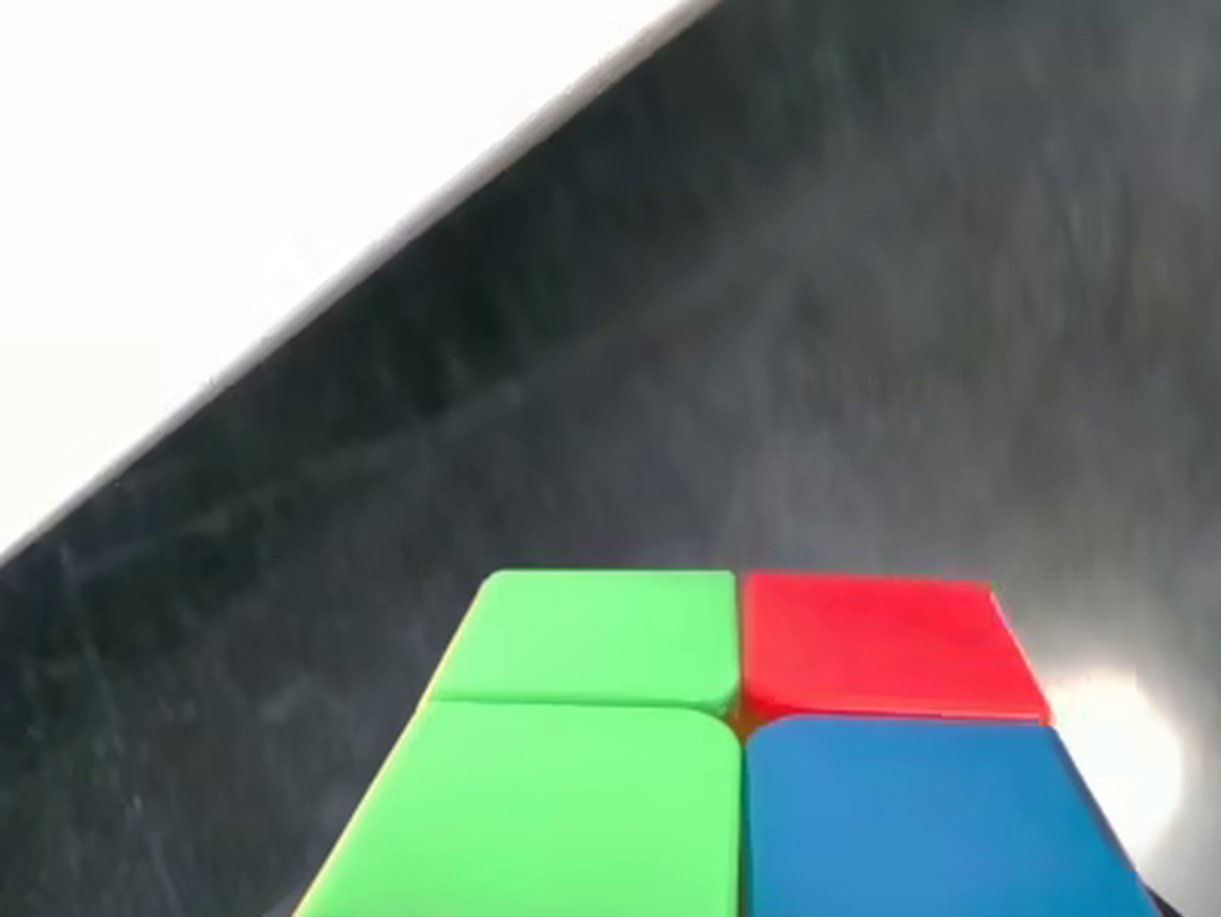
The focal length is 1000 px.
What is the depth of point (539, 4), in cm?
22.3
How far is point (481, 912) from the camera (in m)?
0.066
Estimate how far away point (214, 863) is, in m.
0.308
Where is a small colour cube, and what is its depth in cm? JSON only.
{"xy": [864, 645], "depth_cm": 10.1}
